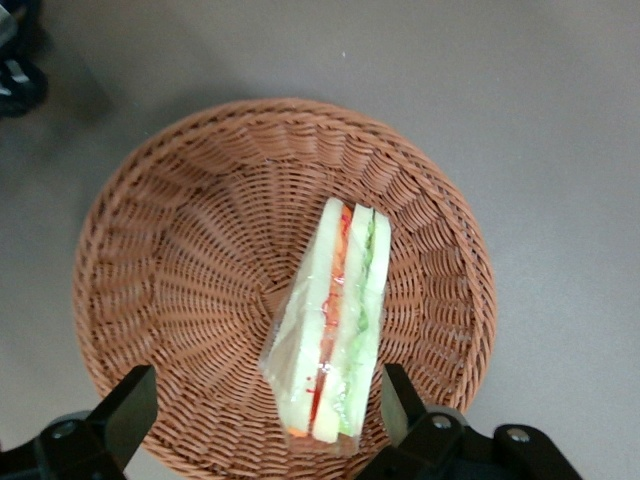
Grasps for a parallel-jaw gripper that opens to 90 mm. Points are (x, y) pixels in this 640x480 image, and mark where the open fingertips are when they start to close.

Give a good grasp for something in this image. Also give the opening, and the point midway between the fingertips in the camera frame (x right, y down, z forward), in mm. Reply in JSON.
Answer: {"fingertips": [[262, 367], [385, 397]], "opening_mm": 71, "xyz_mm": [0, 77, 218]}

